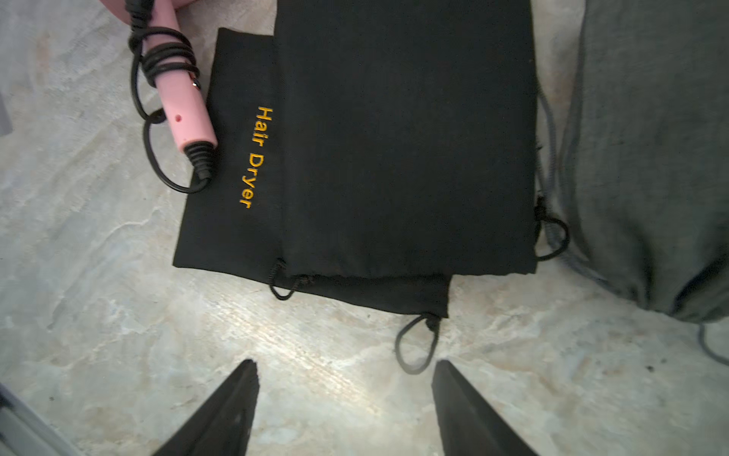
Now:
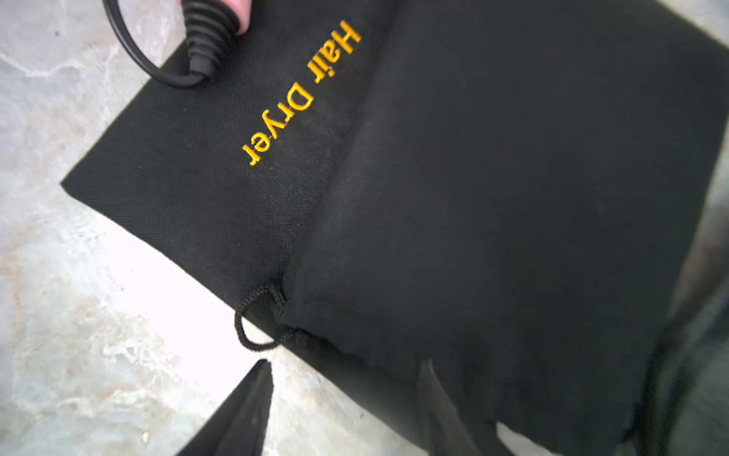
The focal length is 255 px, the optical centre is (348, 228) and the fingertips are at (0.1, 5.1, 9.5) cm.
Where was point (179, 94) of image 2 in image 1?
[202, 193]
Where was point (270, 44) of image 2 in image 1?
[231, 142]
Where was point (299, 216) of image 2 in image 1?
[279, 223]
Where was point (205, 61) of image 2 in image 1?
[205, 172]
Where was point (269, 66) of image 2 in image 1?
[235, 153]
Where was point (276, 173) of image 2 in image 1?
[262, 204]
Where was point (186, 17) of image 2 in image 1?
[189, 157]
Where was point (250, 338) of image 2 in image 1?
[281, 294]
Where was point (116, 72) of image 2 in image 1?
[173, 200]
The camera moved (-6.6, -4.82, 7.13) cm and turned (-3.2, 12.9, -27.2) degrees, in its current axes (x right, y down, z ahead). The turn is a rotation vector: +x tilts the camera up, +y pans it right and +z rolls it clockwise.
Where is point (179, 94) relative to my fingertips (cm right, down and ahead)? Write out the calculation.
Same point in image 1: (202, 193)
Lens distortion: small, but non-square pixels can throw off triangulation
Depth by eye ~ 12.4 cm
Right of the camera ~ -8.2 cm
Down from the camera ~ -6.0 cm
From the fingertips = (right, down, depth) - fingertips = (-8.2, -6.0, 12.4) - (0.1, 5.1, 9.5) = (-8.3, -11.1, 2.9) cm
If I closed now, would that point be between the fingertips? no
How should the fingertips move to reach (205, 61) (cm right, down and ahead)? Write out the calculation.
Same point in image 1: (205, 172)
Lens distortion: small
Without the rotation = (205, 172) rotated by (3.2, -12.9, 27.2) degrees = (171, 62)
Parallax in x = 171 - 205 = -34 px
Pixels from centre = 171 - 348 = -177 px
Depth = (focal length * move right - pixels from centre * move ahead) / parallax = (255 * (-6.6) - (-177) * 7.13) / (-34) = (-1683 - (-1262.01)) / (-34) = -420.99 / (-34) = 12.4 cm
Right of the camera ~ -6.9 cm
Down from the camera ~ -7.5 cm
From the fingertips = (right, down, depth) - fingertips = (-6.9, -7.5, 12.4) - (0.1, 5.1, 9.5) = (-7.0, -12.6, 2.9) cm
If I closed now, would that point be between the fingertips? no
